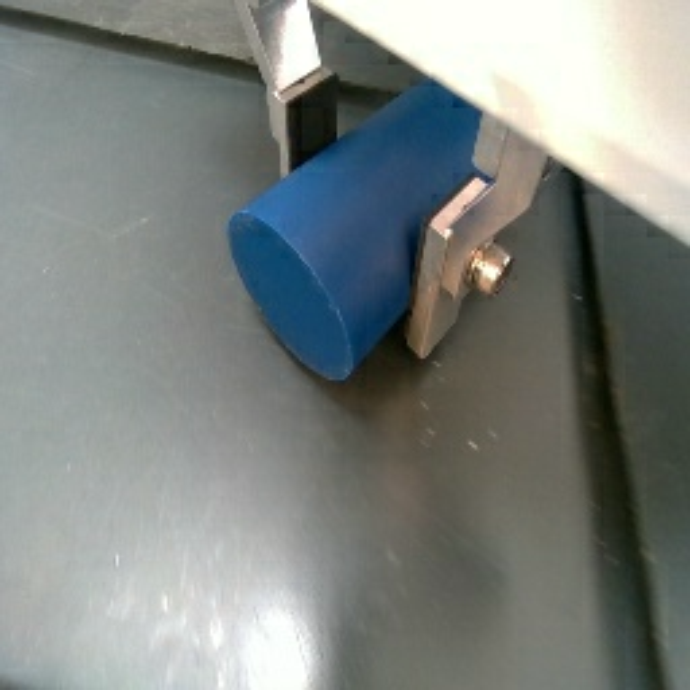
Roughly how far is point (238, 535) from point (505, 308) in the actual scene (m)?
About 0.109 metres.
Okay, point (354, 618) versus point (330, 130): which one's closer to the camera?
Point (354, 618).
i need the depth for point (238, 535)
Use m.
About 0.114 metres.
